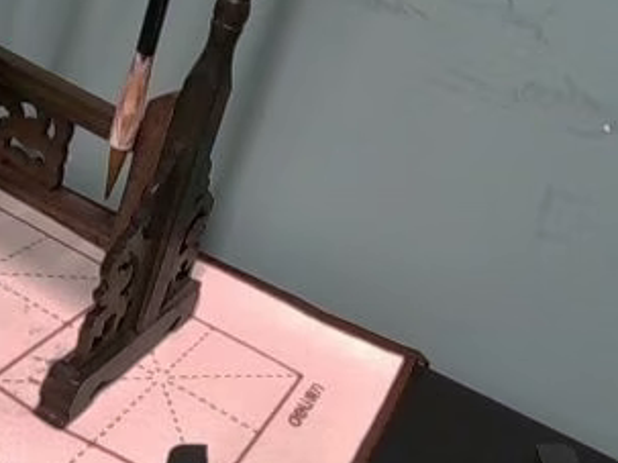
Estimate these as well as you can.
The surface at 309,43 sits 40 centimeters from the camera.
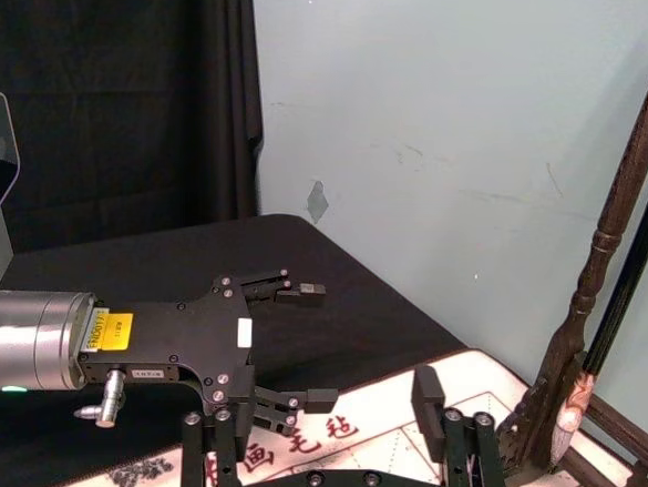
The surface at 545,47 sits 35 centimeters from the camera.
